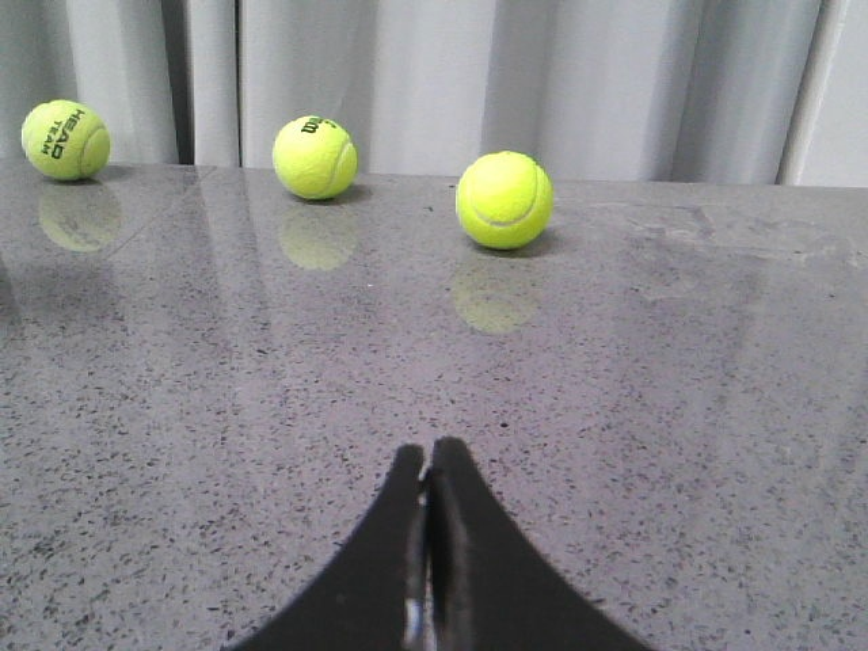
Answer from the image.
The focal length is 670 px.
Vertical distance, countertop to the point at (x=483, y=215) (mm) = 31
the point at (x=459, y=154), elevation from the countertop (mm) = 20
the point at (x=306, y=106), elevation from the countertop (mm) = 57
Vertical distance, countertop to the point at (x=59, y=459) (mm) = 0
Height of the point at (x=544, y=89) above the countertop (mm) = 81
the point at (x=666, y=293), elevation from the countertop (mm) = 0
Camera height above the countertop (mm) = 163
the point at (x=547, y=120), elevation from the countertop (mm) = 53
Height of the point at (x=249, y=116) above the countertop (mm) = 48
